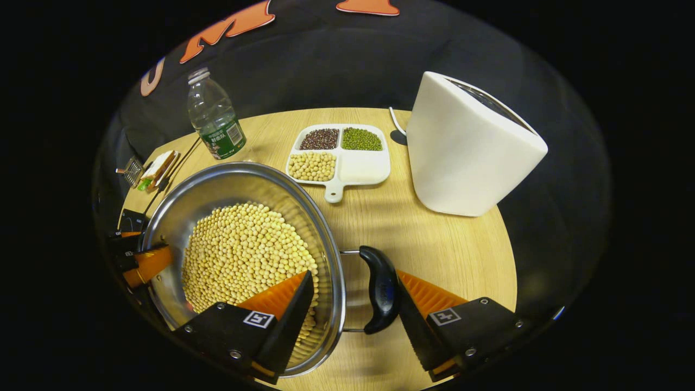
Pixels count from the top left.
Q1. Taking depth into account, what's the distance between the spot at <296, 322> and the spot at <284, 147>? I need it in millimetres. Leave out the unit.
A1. 308

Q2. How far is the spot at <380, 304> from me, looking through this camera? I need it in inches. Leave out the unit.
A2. 3.9

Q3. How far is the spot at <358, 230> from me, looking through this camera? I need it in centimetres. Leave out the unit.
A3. 19.9

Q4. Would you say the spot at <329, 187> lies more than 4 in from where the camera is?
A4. Yes

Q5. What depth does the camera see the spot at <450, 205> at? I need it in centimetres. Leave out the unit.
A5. 18.5

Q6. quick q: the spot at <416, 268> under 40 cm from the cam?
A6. Yes

